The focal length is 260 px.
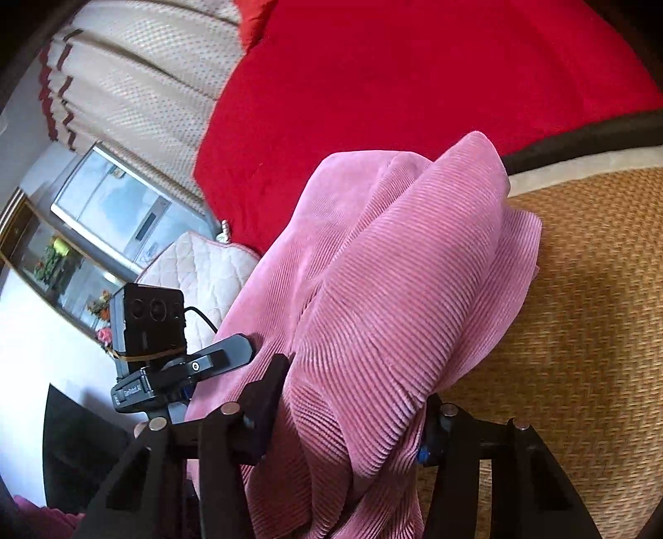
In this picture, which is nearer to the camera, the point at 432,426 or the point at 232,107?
the point at 432,426

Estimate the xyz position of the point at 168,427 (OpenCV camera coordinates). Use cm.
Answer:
(-6.0, 4.9, 6.7)

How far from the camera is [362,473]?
0.076 m

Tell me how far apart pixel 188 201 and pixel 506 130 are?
1511 millimetres

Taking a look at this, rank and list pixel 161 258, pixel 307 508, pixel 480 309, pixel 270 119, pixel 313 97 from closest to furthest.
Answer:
pixel 307 508 → pixel 480 309 → pixel 313 97 → pixel 270 119 → pixel 161 258

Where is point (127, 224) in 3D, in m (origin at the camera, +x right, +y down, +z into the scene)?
(-1.163, -0.373, 1.036)

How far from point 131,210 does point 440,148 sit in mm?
1526

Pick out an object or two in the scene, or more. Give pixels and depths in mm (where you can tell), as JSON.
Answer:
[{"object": "mat", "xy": [580, 290]}, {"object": "white quilted cushion", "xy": [199, 270], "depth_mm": 870}]

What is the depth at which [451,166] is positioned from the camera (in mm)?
101

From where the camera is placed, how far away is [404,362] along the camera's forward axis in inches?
3.33

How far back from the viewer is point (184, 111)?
0.733m

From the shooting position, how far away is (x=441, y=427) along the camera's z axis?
0.250 ft

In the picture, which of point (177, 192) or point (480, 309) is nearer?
point (480, 309)

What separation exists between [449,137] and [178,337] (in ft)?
1.314

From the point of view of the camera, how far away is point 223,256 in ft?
2.432

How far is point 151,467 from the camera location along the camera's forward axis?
47 millimetres

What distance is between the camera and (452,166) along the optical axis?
3.98 inches
